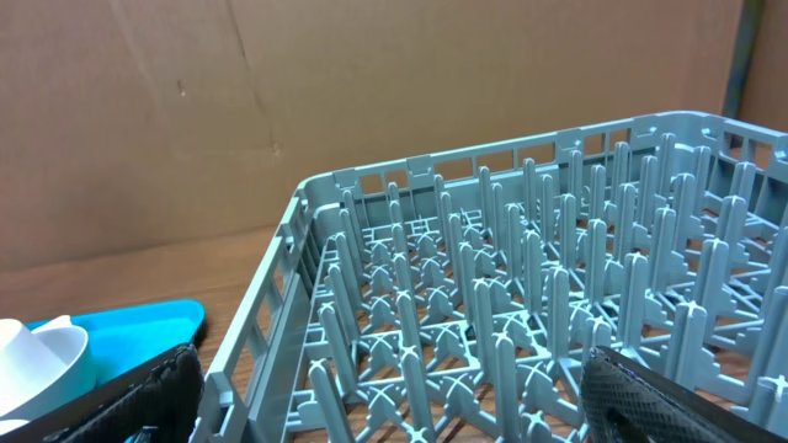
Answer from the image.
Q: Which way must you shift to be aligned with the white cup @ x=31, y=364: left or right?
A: left
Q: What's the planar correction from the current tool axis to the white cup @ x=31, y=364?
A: 301 millimeters to the left, then 176 millimeters down
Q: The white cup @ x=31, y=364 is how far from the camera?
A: 331 millimeters
